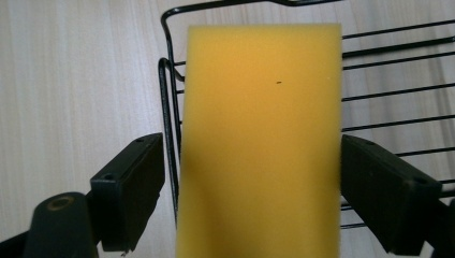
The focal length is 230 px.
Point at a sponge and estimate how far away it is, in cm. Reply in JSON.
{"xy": [260, 141], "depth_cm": 10.3}
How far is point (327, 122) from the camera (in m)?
0.101
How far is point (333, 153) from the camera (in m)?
0.085
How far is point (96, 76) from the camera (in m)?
0.180
